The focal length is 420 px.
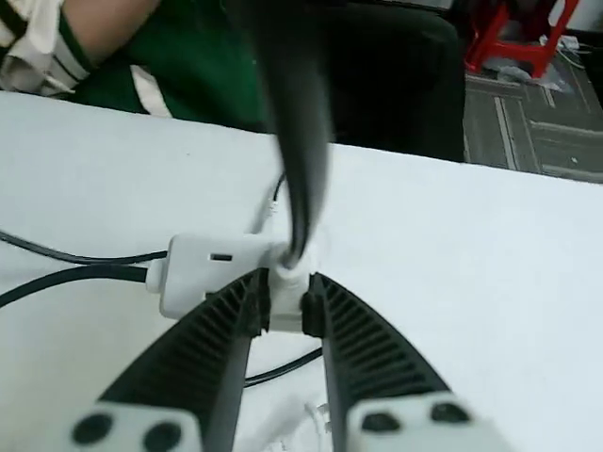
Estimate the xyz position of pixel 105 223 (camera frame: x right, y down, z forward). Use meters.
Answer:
(-0.154, -0.002, 0.319)

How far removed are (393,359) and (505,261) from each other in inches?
10.70

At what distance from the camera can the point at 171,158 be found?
14.30 inches

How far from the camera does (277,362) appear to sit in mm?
269

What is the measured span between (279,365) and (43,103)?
12.82 inches

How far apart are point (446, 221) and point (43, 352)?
0.985 ft

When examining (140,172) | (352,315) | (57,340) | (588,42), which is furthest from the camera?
(588,42)

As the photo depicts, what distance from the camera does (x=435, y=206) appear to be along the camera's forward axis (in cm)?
35.8

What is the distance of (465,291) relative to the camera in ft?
1.026

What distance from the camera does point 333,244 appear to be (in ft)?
1.069

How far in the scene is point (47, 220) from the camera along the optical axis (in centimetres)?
31.6

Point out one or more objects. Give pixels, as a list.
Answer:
- white socket block (212, 273)

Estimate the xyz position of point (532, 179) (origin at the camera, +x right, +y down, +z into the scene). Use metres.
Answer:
(0.203, -0.043, 0.390)

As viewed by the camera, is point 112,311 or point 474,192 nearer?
point 112,311

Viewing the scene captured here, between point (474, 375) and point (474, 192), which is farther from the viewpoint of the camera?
point (474, 192)

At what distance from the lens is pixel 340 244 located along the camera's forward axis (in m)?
0.327

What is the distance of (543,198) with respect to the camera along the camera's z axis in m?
0.375
